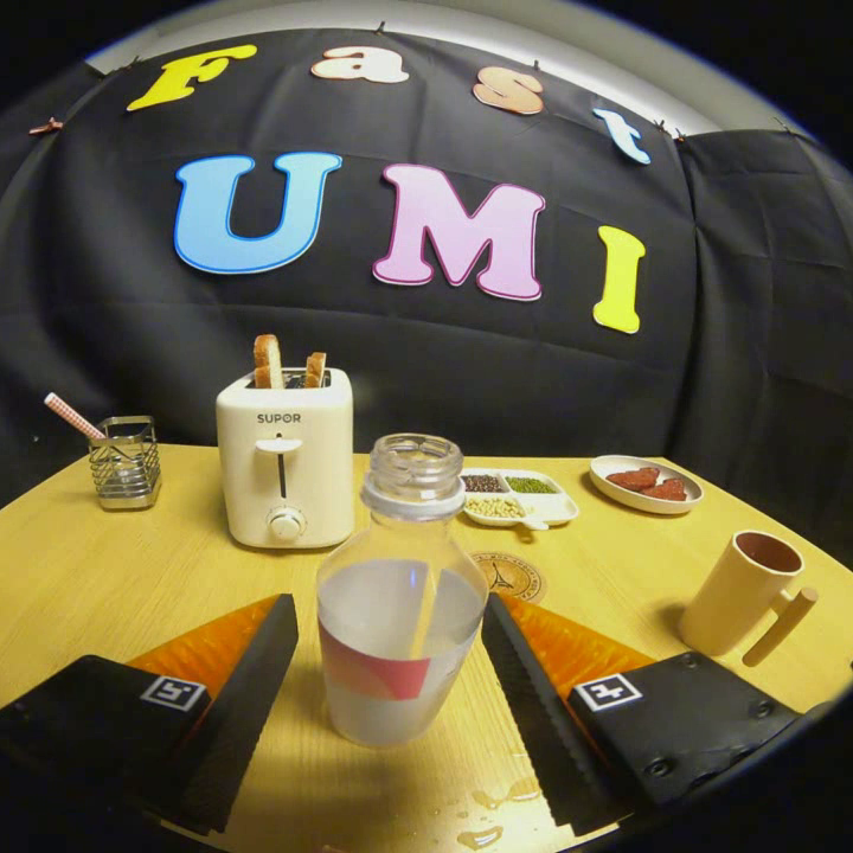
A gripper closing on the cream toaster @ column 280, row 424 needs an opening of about 11.4 cm.
